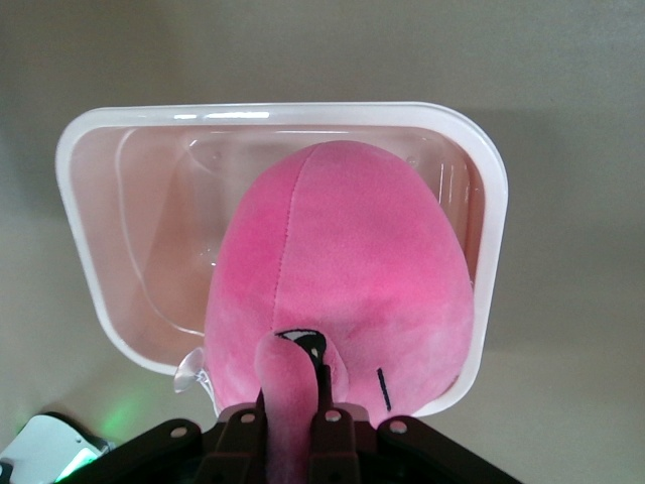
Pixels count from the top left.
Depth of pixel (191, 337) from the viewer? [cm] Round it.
40 cm

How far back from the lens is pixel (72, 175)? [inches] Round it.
11 in

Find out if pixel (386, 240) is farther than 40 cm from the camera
no

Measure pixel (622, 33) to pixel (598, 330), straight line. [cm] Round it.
27 cm

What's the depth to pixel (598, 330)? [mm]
387 mm

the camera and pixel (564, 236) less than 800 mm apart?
yes

